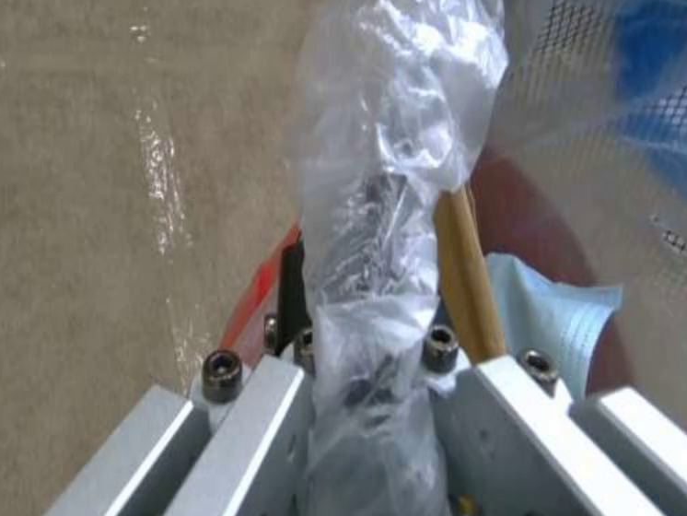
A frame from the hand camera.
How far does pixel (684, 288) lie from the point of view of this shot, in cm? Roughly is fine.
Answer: Somewhere near 23 cm.
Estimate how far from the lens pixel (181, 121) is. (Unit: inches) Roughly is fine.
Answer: Estimated at 22 in.
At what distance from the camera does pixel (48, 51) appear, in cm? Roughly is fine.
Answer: The depth is 50 cm.
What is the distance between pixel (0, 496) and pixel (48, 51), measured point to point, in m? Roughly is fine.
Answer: Somewhere around 0.37 m.
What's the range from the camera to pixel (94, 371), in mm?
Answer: I'd say 424 mm.
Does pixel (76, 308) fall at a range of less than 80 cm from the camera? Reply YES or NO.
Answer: YES.
